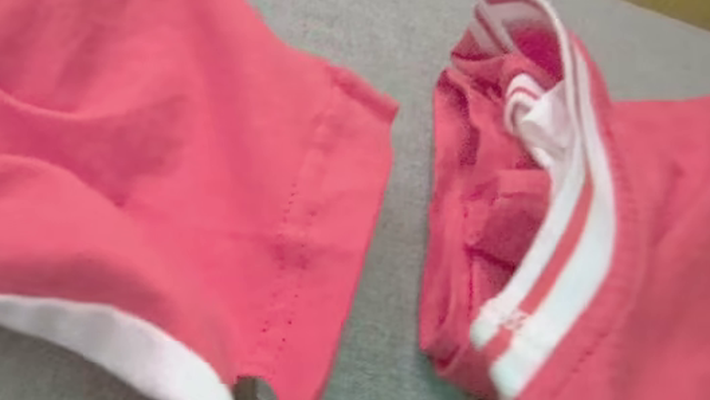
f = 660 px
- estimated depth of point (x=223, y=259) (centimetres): 14.7
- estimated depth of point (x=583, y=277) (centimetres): 14.8
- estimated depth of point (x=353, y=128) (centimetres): 17.6
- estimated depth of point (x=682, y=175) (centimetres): 19.5
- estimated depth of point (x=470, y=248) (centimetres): 18.4
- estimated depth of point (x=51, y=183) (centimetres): 12.7
